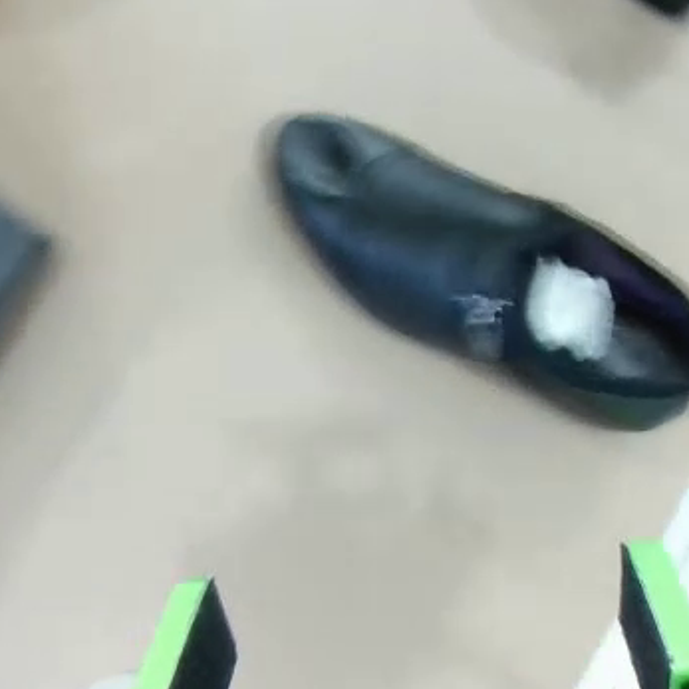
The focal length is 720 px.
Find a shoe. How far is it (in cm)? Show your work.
Position in the image: (481, 271)
Edges: (448, 349), (518, 195)
Size in pixels = sqrt((518 - 448)^2 + (349 - 195)^2) = 169 px
Physical size ≈ 8.7 cm
Distance = focal length * physical size / size in pixels = 720 * 8.7 / 169 = 37.1 cm
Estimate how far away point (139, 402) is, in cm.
38.5
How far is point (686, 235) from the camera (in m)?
0.445
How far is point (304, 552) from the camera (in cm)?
38.6
